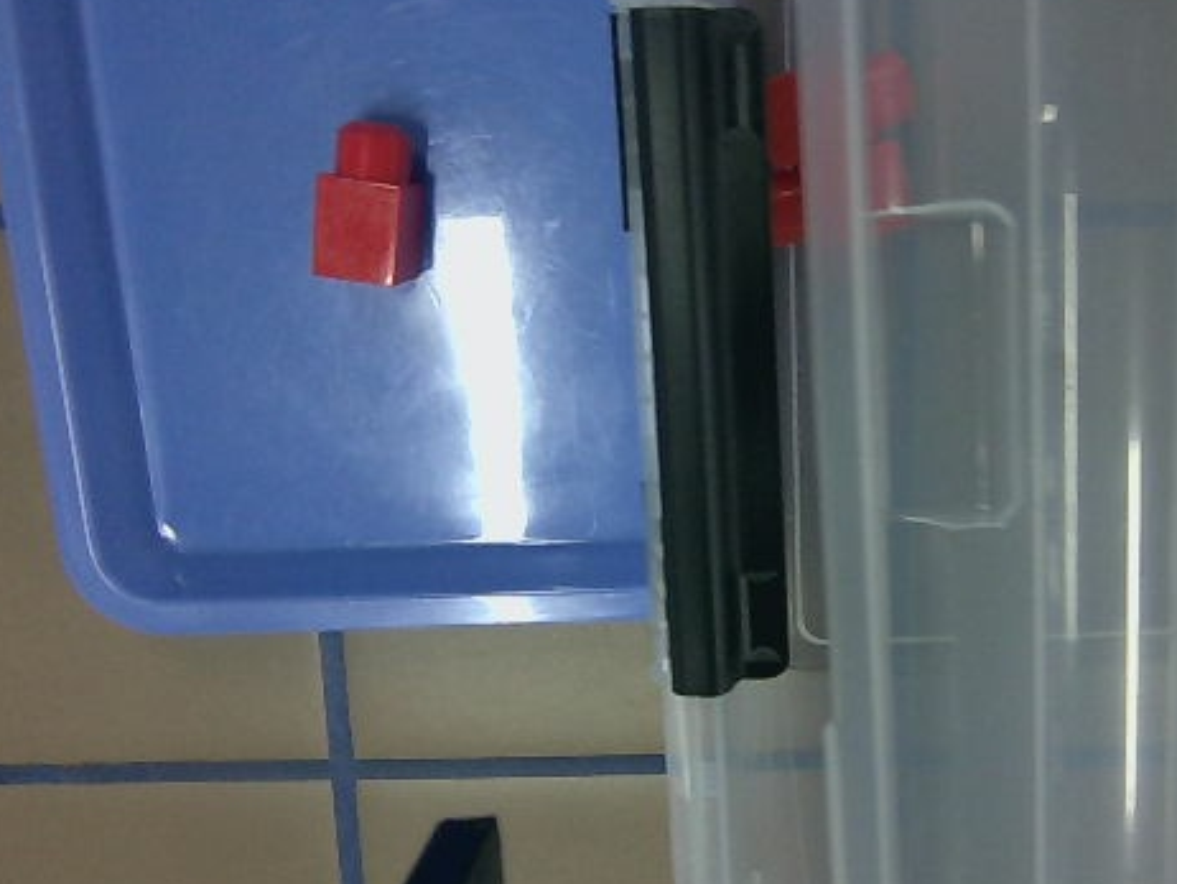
1. Compute the real length of the red block near <368, 205>. (in centimetres)
Estimated 5.9 centimetres.
2. Looking at the picture, what's the actual width of the red block near <368, 205> in centimetres?
About 4.0 centimetres, judging by the image.
3. what depth is the red block near <368, 205> at
(in centimetres)
Looks like 43.1 centimetres.
